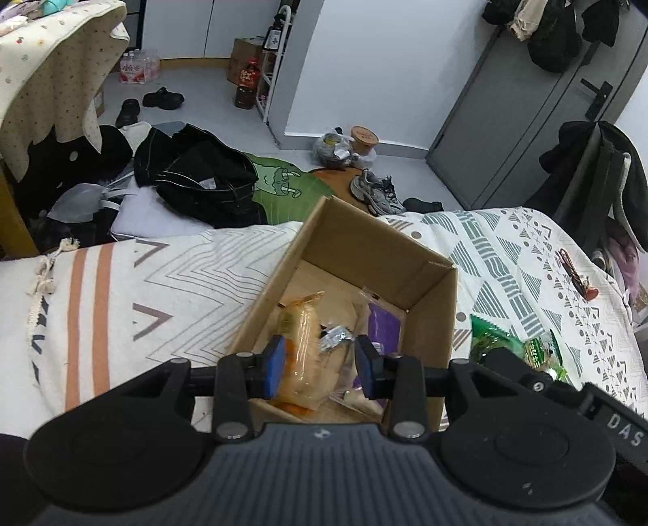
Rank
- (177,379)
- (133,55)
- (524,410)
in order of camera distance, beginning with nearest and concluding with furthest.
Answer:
(524,410) < (177,379) < (133,55)

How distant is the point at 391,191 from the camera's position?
44.32 inches

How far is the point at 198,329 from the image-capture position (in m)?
0.252

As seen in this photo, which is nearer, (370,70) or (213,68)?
(370,70)

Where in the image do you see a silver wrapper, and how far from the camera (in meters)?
(336, 336), 0.272 meters

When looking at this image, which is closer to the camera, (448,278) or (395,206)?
(448,278)

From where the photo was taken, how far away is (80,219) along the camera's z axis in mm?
695

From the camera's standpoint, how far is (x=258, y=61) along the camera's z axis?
1292 millimetres

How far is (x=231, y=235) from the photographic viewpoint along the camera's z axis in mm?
328

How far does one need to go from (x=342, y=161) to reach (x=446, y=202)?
607 mm

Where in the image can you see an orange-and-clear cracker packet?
[302,344]

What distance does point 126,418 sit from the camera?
5.5 cm

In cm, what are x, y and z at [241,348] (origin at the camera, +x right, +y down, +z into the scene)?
(-5.1, 5.0, 18.3)

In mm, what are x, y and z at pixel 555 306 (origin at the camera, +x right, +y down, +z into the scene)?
(444, 69, 443)

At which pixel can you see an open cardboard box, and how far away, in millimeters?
[377,231], 285 millimeters

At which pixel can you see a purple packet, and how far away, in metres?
[385, 324], 0.286 metres

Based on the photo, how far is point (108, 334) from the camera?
22.0 cm

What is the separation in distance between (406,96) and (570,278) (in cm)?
114.5

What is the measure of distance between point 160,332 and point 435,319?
0.253 metres

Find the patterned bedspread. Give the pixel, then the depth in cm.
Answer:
[506,251], 48.7 cm

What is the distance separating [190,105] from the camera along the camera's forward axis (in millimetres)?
1327

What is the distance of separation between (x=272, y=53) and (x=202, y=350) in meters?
1.456
